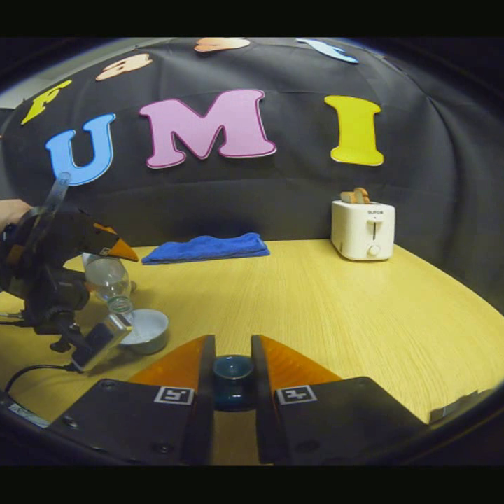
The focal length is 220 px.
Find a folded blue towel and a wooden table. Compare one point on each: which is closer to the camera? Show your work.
Folded blue towel: at (206, 248), depth ~ 67.2 cm
Wooden table: at (342, 315), depth ~ 30.3 cm
Depths: 30.3 < 67.2
Answer: wooden table
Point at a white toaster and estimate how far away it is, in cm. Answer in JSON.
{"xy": [362, 229], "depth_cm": 44.6}
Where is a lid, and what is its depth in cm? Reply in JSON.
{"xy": [232, 378], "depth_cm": 9.3}
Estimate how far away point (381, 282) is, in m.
0.374
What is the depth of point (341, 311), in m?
0.312
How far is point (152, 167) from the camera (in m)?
0.614
